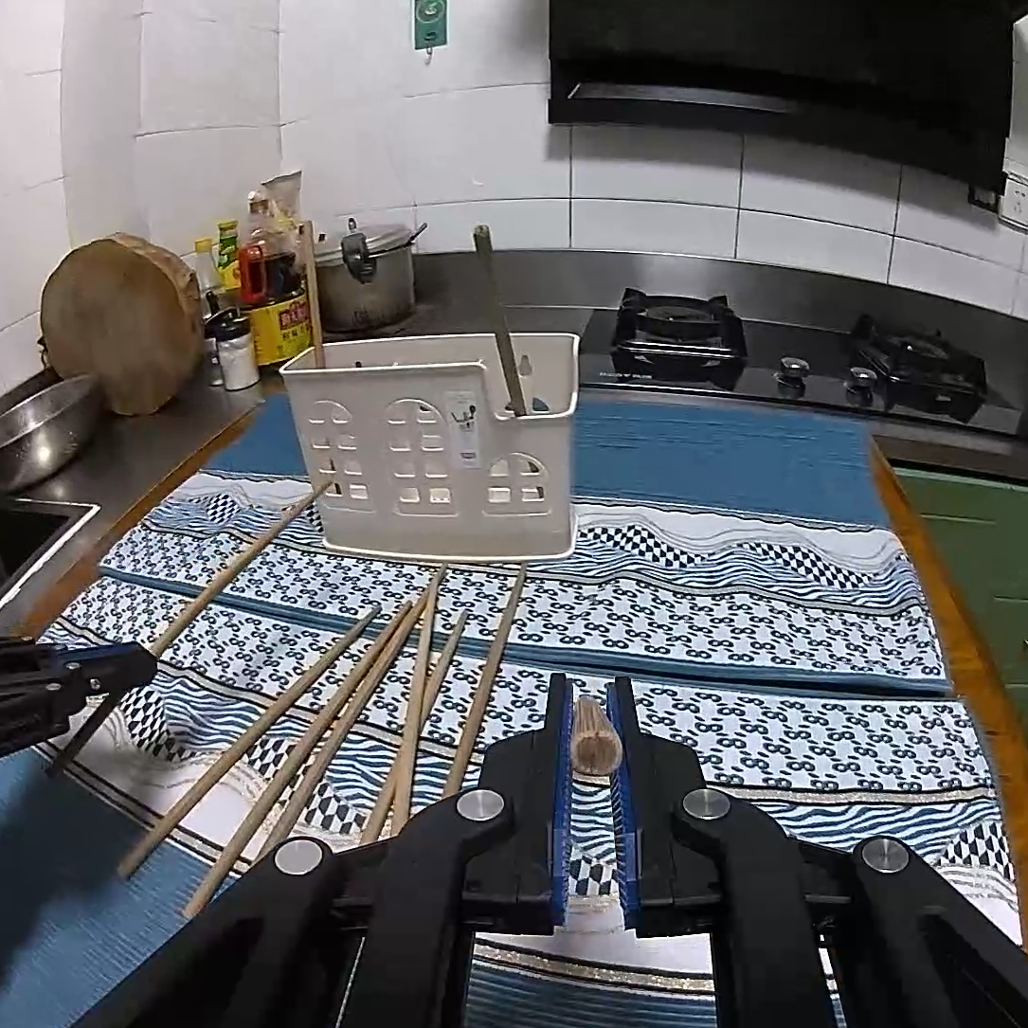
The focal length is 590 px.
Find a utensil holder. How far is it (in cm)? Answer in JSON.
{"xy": [441, 459], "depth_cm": 36.0}
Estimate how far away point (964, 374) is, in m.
0.799
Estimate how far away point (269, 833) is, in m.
0.234
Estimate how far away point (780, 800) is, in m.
0.255
